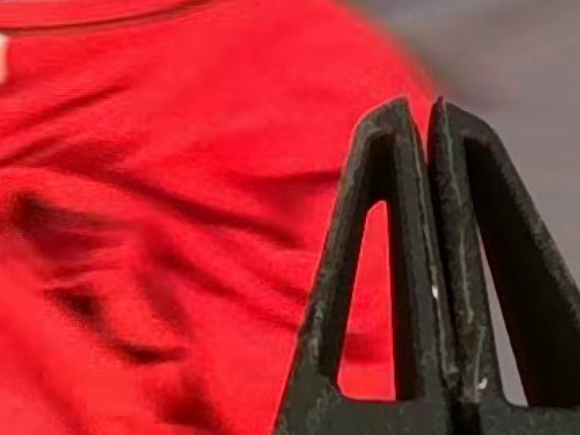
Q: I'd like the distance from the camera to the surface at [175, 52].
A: 0.275 meters
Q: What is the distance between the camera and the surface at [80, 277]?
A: 0.284 meters
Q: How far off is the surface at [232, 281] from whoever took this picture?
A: 0.281 meters
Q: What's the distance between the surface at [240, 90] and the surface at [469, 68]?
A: 0.073 meters
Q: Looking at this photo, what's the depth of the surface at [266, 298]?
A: 0.280 meters
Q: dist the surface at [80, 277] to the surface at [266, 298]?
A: 0.059 meters
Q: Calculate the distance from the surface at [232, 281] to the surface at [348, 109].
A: 0.066 meters
